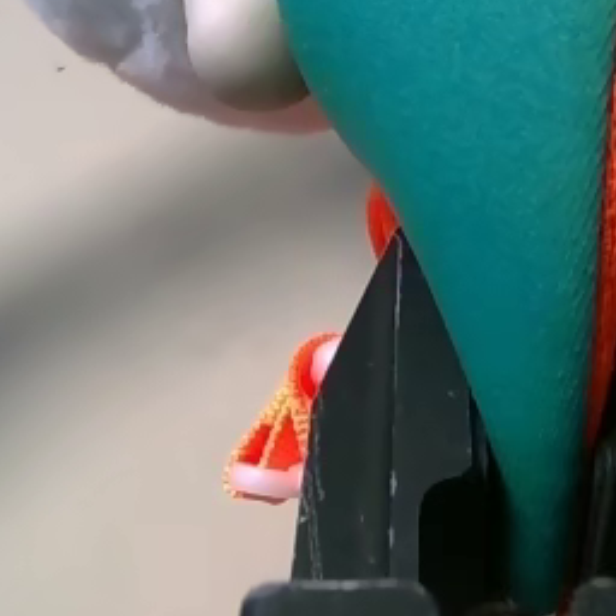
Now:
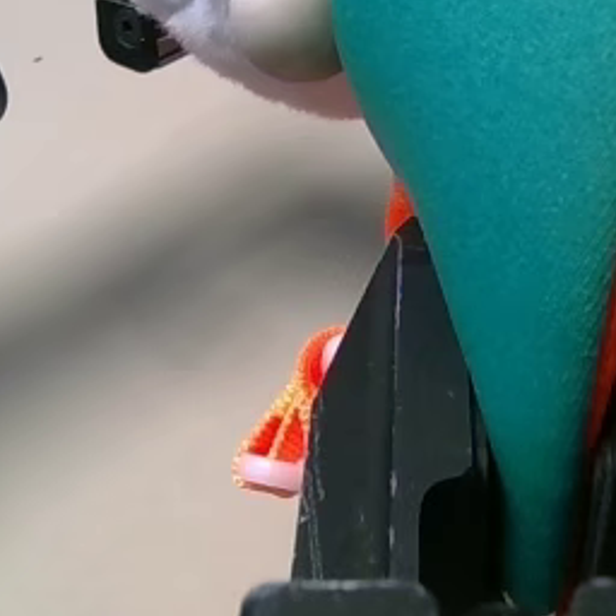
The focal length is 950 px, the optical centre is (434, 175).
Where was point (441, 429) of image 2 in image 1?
on the gripper
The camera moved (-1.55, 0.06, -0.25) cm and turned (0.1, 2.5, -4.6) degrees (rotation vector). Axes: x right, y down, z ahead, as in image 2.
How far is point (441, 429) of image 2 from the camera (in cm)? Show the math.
In image 1: it moves with the camera, so can't triangulate
Depth by eye ≈ 8.0 cm
